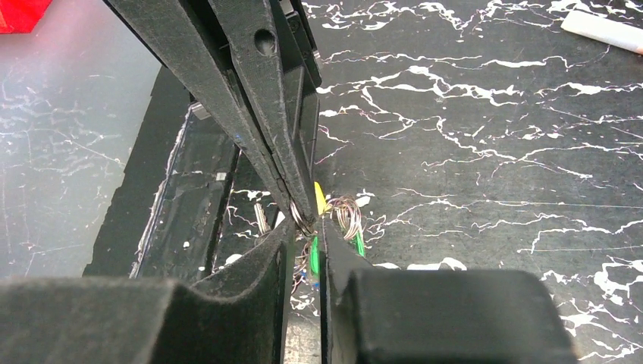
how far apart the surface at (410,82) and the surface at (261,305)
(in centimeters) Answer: About 33.3 cm.
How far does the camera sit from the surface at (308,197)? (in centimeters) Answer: The camera is 14.8 cm from the surface at (308,197).
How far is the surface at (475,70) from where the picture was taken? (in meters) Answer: About 0.349 m.
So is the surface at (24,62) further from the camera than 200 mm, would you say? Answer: Yes
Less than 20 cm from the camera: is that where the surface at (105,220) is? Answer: No
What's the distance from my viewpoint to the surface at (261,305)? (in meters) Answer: The camera is 0.070 m from the surface at (261,305).
